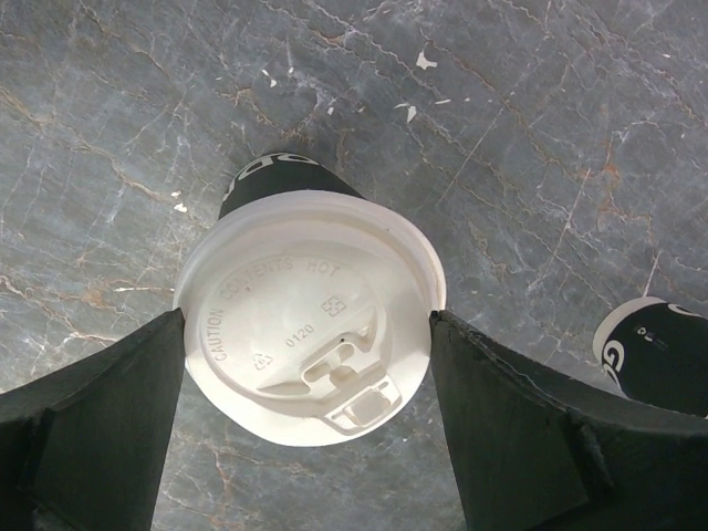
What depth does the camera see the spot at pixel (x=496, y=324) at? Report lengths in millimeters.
The spot at pixel (x=496, y=324) sits about 329 millimeters away.
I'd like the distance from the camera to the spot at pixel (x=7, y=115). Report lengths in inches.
Somewhere near 8.1 inches.
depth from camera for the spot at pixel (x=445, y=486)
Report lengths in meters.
Depth: 0.395 meters.
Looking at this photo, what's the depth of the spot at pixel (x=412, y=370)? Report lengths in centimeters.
It's about 15.6 centimeters away.
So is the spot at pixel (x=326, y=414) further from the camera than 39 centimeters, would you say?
Nope.
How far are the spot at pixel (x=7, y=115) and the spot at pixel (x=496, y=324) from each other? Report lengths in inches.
Just about 11.9 inches.
